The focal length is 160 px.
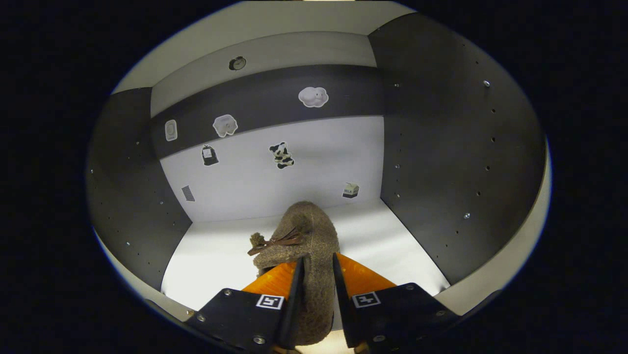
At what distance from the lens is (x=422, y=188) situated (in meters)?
0.195

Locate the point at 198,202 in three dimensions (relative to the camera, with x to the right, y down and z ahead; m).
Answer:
(-0.276, 0.059, 0.294)

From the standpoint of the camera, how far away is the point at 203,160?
254 mm

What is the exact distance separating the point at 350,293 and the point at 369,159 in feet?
0.909

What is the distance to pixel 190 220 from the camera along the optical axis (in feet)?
1.023

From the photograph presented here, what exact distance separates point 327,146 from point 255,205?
204 millimetres

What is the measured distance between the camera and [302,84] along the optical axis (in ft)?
0.719

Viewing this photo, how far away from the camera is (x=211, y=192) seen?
28.9 centimetres

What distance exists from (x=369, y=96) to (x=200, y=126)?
32.4 cm

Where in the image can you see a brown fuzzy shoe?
[304, 246]

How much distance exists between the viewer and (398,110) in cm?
20.9

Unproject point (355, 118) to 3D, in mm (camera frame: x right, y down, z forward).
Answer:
(75, -128, 258)

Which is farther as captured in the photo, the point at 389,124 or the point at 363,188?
the point at 363,188

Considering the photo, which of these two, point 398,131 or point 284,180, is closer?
point 398,131

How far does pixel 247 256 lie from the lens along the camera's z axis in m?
0.237

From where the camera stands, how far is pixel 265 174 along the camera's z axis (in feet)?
0.943

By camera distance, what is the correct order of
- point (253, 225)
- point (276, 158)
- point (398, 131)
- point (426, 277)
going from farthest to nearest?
point (253, 225)
point (276, 158)
point (398, 131)
point (426, 277)

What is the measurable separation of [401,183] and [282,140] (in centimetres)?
23.0
